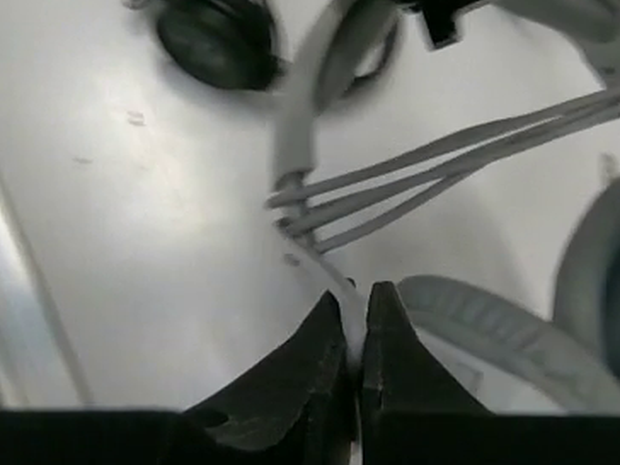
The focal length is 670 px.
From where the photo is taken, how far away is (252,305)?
412 millimetres

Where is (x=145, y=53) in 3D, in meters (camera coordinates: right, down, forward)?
(-0.103, -0.114, 0.434)

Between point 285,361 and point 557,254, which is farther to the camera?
point 557,254

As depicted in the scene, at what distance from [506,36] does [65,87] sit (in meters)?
0.309

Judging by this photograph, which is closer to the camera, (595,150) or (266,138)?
(266,138)

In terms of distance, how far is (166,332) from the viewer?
0.400m

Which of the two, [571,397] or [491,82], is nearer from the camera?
[571,397]

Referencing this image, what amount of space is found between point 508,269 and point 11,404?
30.8 centimetres

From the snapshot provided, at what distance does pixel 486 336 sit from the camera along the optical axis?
8.64 inches

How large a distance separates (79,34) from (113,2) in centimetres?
3.1

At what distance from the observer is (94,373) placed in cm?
38.9

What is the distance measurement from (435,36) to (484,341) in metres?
0.100

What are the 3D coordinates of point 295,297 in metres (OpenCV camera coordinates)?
(-0.008, 0.040, 0.418)

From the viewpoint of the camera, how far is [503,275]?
17.58 inches

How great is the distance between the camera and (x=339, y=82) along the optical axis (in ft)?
0.834

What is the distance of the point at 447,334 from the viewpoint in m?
0.221

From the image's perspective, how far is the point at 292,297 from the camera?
41.8 cm
